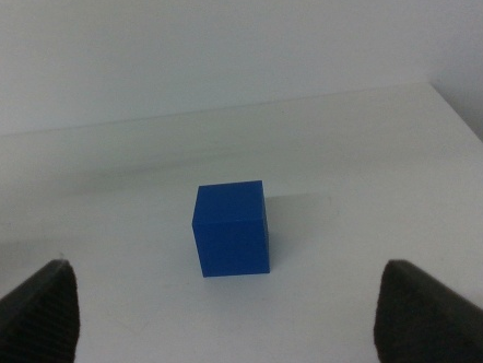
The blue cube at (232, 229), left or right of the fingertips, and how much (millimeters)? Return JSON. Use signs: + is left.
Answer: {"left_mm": -13}
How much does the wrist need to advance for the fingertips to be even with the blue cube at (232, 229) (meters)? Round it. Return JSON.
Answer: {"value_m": 0.20}
